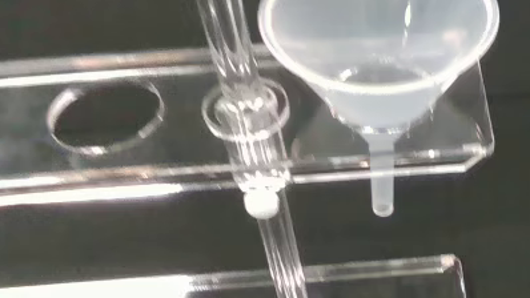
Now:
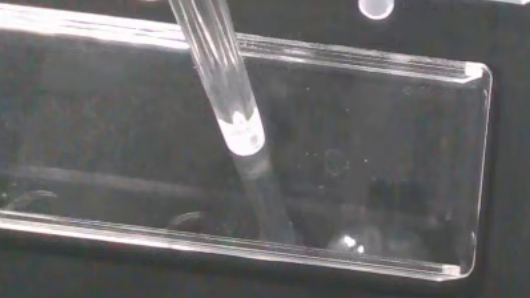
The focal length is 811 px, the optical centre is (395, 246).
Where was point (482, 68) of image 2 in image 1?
[452, 257]
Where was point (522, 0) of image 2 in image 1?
[463, 169]
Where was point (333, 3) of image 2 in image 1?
[343, 239]
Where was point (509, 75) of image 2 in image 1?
[472, 260]
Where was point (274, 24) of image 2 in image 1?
[306, 259]
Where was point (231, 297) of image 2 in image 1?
out of view
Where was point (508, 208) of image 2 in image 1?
out of view
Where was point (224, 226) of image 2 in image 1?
out of view
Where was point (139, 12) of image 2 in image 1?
[213, 269]
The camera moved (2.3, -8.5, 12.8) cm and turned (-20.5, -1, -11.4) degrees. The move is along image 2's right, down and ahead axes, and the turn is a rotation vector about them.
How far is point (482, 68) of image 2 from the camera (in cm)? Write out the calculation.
Match in image 1: (452, 257)
Lens distortion: small
Corrected for the turn = (452, 257) rotated by (20.5, 1, 11.4) degrees = (497, -29)
Disparity in y = -29 − 68 = -97 px
Pixels from centre = -29 − 246 = -275 px
Depth = (focal length × move down − pixels from centre × move ahead) / disparity = (811 × (-8.5) − (-275) × 12.8) / (-97) = (-6893.5 − (-3520)) / (-97) = -3373.5 / (-97) = 34.8 cm
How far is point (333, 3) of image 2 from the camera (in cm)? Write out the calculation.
Match in image 1: (343, 239)
Lens distortion: small
Corrected for the turn = (343, 239) rotated by (20.5, 1, 11.4) degrees = (387, -73)
Disparity in y = -73 − 3 = -76 px
Pixels from centre = -73 − 246 = -319 px
Depth = (focal length × move down − pixels from centre × move ahead) / disparity = (811 × (-8.5) − (-319) × 12.8) / (-76) = (-6893.5 − (-4083.2)) / (-76) = -2810.3 / (-76) = 37.0 cm
